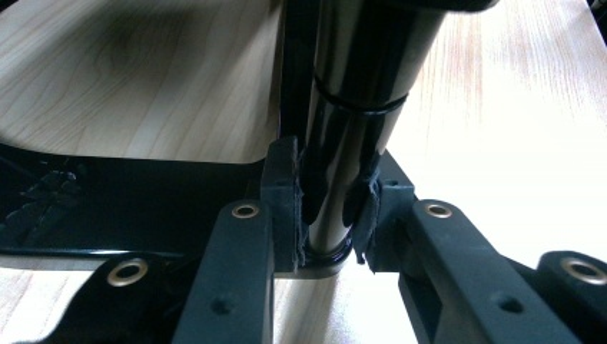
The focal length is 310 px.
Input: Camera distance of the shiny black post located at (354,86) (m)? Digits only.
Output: 0.056
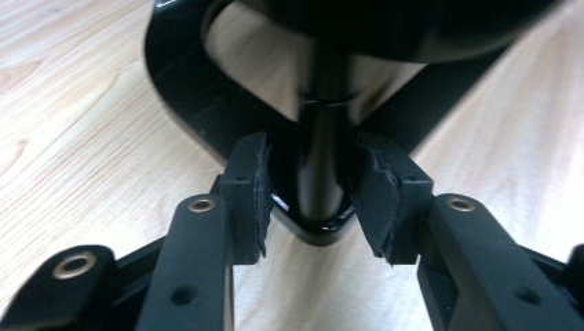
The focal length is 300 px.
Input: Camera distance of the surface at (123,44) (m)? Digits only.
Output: 0.216
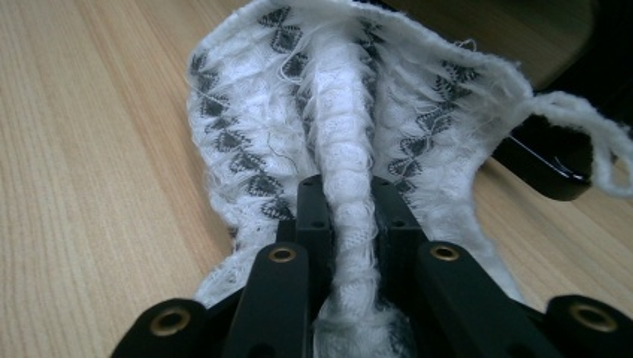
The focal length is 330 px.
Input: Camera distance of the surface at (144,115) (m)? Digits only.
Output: 0.138
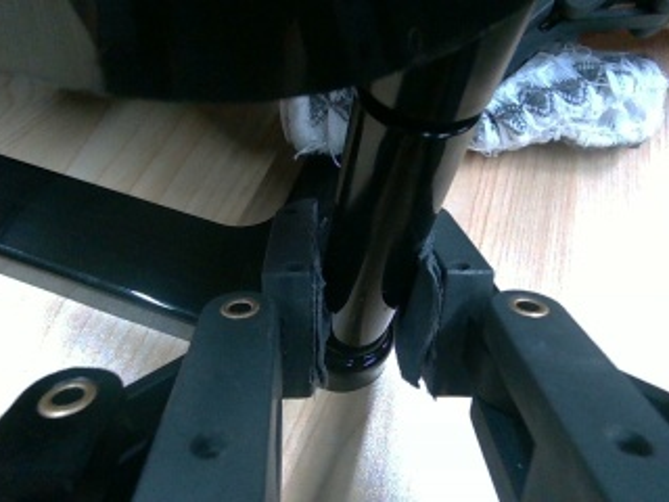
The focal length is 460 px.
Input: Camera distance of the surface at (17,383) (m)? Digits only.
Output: 0.105
